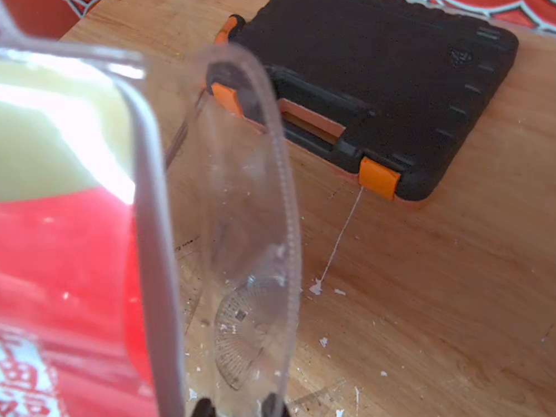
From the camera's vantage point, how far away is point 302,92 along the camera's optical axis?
1.280ft

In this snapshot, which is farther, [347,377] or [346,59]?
[346,59]

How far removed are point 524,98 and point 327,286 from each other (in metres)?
0.275

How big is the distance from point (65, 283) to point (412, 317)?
308 millimetres

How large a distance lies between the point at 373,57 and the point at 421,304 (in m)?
0.226

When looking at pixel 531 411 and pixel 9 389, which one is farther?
pixel 531 411

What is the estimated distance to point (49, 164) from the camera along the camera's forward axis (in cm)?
5.9

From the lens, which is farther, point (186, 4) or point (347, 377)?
point (186, 4)

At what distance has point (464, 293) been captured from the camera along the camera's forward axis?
1.088 ft

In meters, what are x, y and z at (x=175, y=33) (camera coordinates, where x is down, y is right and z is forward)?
(-0.245, -0.155, 0.543)

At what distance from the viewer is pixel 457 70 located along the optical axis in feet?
1.200

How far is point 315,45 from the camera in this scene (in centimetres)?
40.5

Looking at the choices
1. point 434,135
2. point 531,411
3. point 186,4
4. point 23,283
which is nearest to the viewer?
point 23,283

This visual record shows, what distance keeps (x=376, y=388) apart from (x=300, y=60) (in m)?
0.298

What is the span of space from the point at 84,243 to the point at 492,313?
0.336 metres

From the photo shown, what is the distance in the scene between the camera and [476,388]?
0.300 m

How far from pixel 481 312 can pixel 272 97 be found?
264 millimetres

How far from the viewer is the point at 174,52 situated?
1.719ft

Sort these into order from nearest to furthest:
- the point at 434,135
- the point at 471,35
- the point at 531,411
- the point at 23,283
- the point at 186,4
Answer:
1. the point at 23,283
2. the point at 531,411
3. the point at 434,135
4. the point at 471,35
5. the point at 186,4

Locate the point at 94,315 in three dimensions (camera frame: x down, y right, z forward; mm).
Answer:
(20, -38, 73)

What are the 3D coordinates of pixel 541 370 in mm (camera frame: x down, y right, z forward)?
(112, 192, 300)

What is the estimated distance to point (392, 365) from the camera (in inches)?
12.33

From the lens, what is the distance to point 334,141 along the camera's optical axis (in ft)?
1.215
